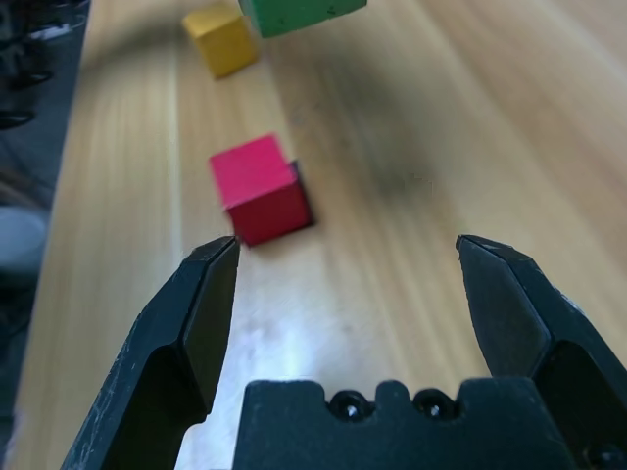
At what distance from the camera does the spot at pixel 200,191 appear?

253mm

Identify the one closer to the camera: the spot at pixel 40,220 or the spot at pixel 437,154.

the spot at pixel 437,154

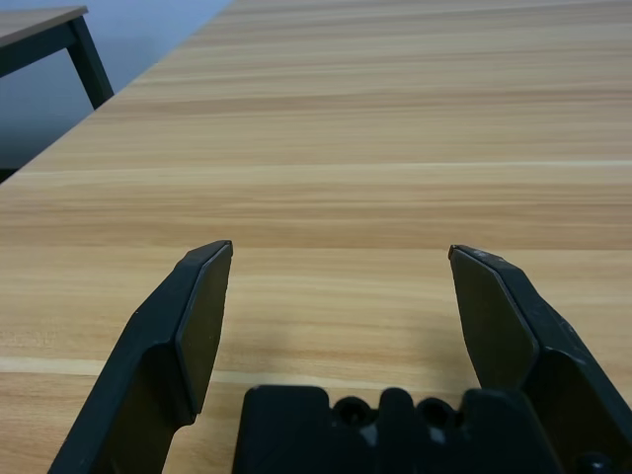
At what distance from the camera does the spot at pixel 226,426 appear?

141mm

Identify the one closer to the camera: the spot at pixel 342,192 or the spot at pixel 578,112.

the spot at pixel 342,192

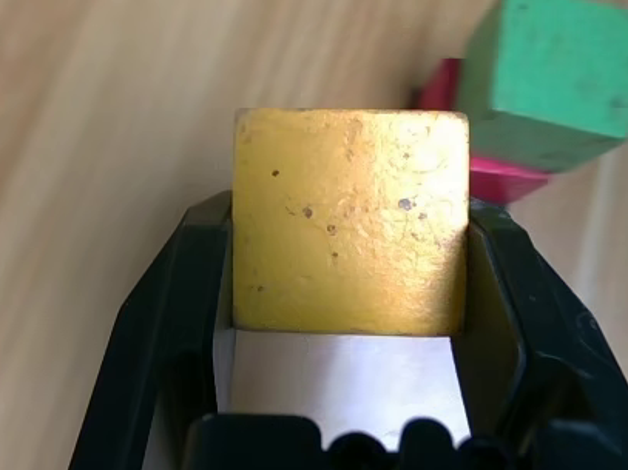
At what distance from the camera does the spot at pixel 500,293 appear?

90mm

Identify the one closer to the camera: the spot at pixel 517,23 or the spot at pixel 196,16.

the spot at pixel 517,23

